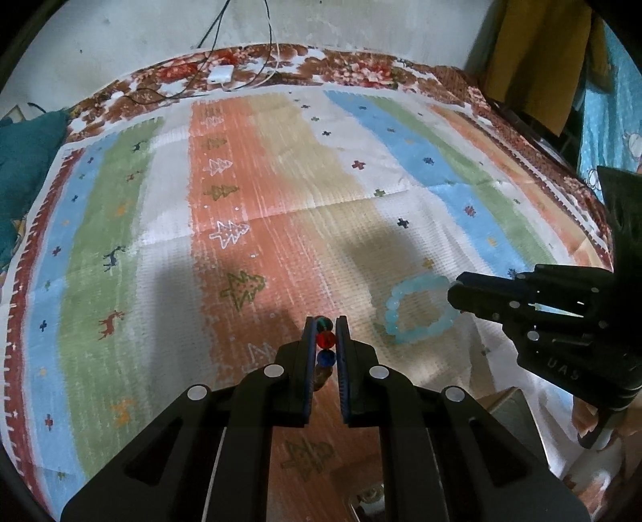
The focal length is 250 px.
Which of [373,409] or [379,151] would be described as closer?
[373,409]

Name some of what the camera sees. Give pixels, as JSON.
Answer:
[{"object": "multicoloured bead bracelet", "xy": [325, 341]}]

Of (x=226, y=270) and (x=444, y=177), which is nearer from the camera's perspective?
(x=226, y=270)

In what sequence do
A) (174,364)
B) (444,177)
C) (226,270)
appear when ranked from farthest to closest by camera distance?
(444,177) > (226,270) > (174,364)

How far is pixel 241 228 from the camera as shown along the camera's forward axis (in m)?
0.25

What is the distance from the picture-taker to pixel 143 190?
26.0cm

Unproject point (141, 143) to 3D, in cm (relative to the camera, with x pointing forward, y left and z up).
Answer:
(31.8, 33.9, 22.3)

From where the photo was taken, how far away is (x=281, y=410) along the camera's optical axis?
2.62 inches

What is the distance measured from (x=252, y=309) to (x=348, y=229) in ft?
0.44

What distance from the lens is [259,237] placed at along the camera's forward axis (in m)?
0.24

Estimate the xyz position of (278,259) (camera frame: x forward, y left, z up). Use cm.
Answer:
(23.3, 4.4, 0.5)

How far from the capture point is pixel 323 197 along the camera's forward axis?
291mm

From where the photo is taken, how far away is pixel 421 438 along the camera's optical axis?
4.8cm

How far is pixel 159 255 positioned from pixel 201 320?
89 millimetres

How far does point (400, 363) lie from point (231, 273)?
17.0 cm

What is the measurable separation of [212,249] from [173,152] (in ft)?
0.74

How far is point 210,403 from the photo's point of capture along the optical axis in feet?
0.20

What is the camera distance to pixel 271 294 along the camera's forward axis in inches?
8.34
